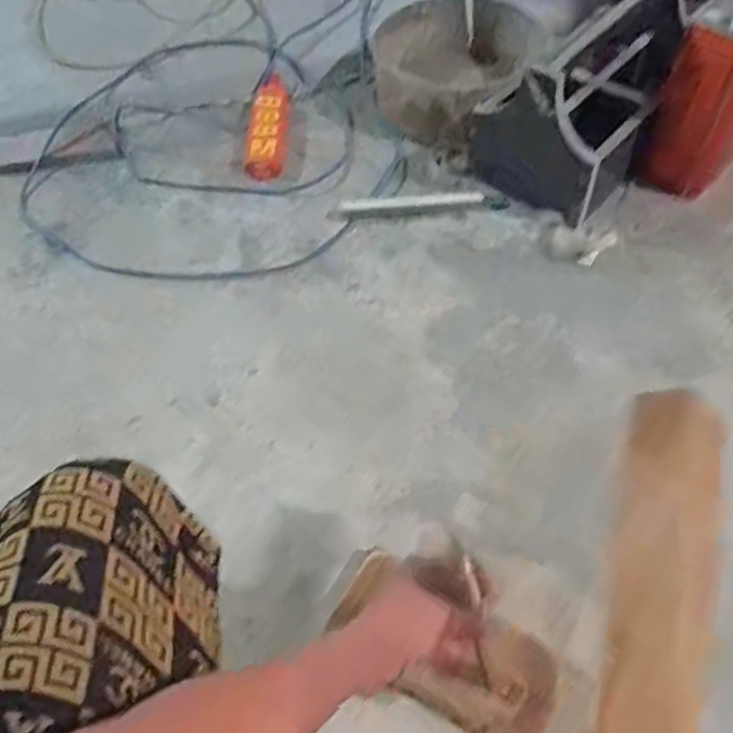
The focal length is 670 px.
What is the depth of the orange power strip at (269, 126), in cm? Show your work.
Edge pixels: (273, 72), (264, 181)
Actual span ≈ 18.0 cm
Span in the image = √((273 - 264)² + (181 - 72)²) = 109 px
Distance from the camera = focal length · actual span / span in the image = 670 · 18.0 / 109 = 110.6 cm
